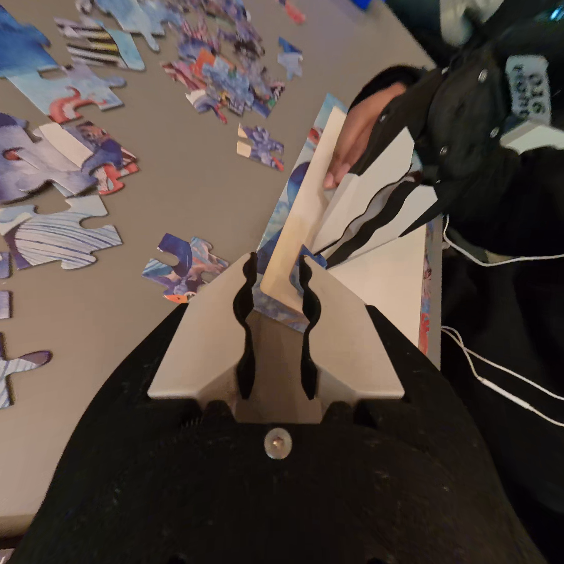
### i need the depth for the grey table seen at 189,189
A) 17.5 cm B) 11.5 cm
A

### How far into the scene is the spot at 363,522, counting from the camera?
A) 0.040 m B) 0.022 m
A

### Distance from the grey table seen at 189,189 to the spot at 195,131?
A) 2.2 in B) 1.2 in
A

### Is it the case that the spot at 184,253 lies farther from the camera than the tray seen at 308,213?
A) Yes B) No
B

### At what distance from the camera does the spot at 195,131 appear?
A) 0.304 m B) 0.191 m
B

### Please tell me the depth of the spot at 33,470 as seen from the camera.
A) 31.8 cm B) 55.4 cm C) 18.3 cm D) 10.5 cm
D

